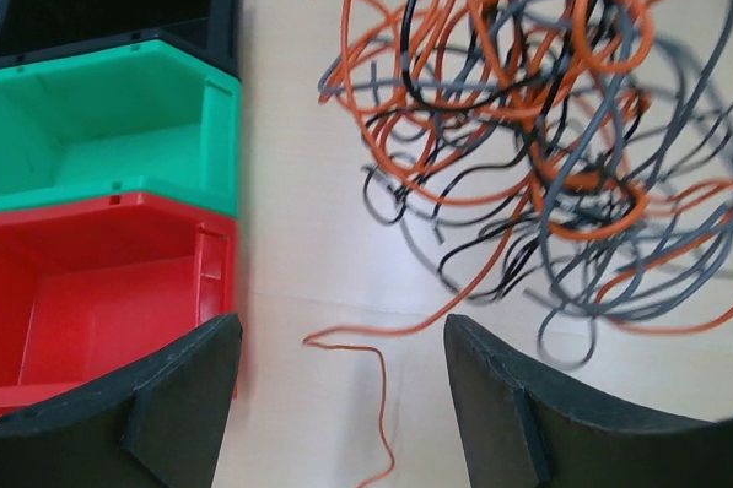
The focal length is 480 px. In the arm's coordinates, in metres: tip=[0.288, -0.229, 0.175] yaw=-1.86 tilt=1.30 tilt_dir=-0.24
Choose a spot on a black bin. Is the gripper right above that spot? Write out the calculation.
Black bin: pixel (57, 12)
Going straight down, the gripper lands at: (397, 398)
Error right in the image ≈ -0.282 m
Error up in the image ≈ 0.331 m
Image right, in the arm's axes = (cos(yaw), sin(yaw)) = (cos(-1.86), sin(-1.86)) = (-0.285, -0.958)
Image up, in the arm's axes = (-sin(yaw), cos(yaw)) = (0.958, -0.285)
Move = error right · image right + error up · image up = -0.282 · (-0.285, -0.958) + 0.331 · (0.958, -0.285) = (0.397, 0.176) m
Goal = tip + move = (0.288, -0.229) + (0.397, 0.176) = (0.685, -0.053) m
Length of the move = √(0.397² + 0.176²) = 0.434 m
Lined up (within 0.02 m)? 0.434 ≥ 0.02, so no
